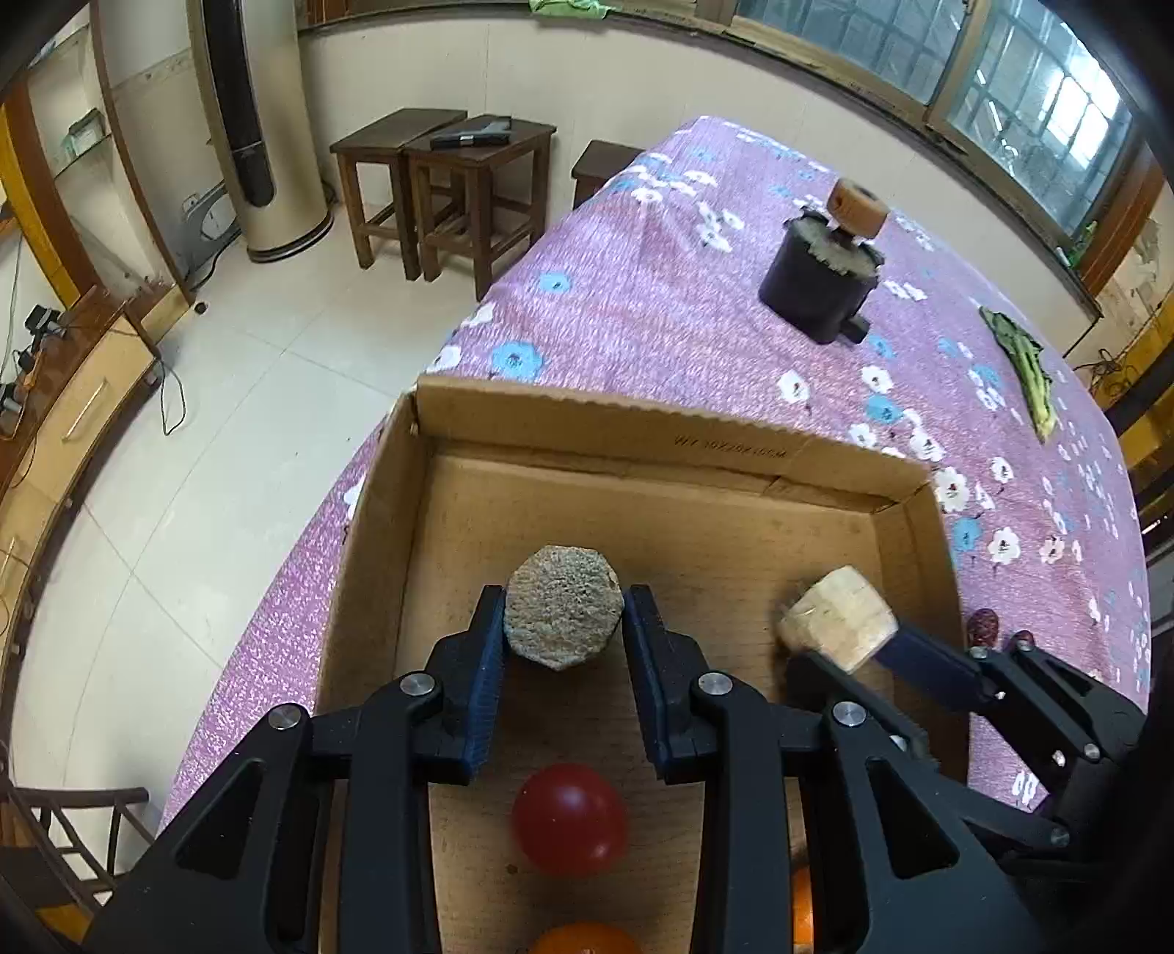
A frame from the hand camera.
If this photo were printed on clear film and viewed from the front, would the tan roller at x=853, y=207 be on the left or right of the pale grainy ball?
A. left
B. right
B
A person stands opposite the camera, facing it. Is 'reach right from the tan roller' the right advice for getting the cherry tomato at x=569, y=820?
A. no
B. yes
B
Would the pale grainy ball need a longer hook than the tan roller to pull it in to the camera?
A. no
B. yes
A
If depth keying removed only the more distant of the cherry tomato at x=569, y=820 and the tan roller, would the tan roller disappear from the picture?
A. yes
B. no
A
